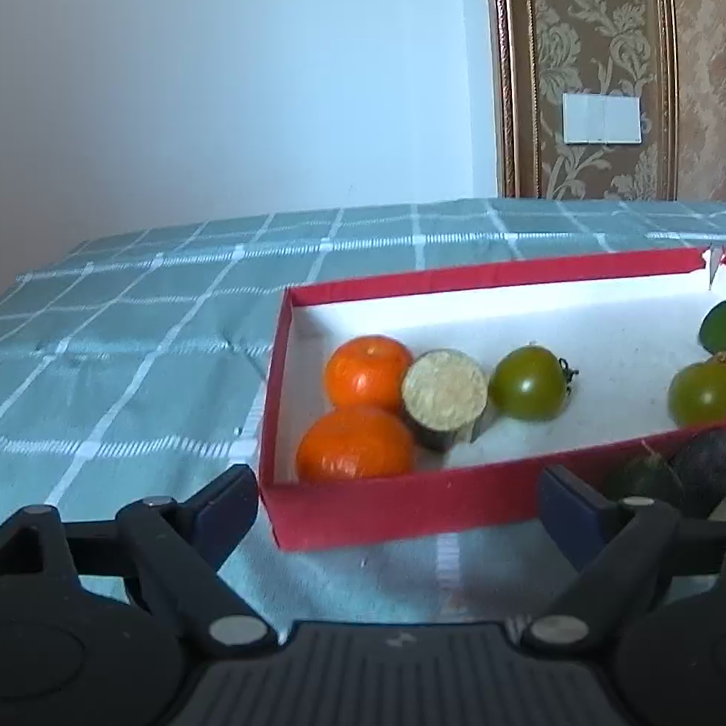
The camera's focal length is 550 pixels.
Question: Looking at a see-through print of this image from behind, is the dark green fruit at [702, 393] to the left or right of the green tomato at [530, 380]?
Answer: left

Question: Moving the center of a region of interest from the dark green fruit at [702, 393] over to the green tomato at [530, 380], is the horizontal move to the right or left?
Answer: left

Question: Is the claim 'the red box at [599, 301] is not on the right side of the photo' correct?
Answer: no

